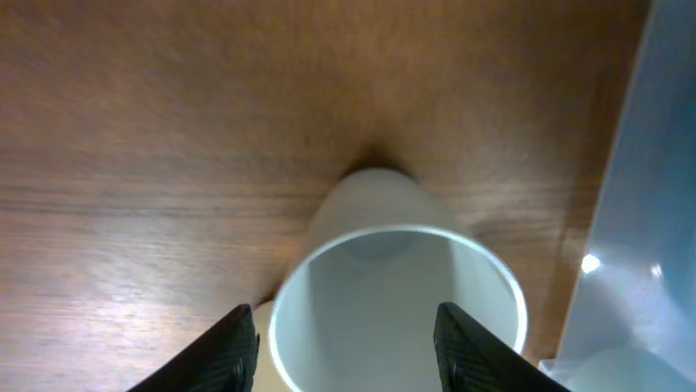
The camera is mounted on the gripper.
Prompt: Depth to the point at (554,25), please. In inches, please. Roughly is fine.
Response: 6 inches

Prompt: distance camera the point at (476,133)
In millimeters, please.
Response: 168 millimeters

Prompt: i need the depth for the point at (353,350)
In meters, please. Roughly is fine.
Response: 0.14 meters

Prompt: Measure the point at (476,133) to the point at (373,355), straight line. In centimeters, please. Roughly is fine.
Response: 11 centimeters

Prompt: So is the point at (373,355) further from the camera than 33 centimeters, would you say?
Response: no

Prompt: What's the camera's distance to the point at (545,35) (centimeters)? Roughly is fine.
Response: 15 centimeters

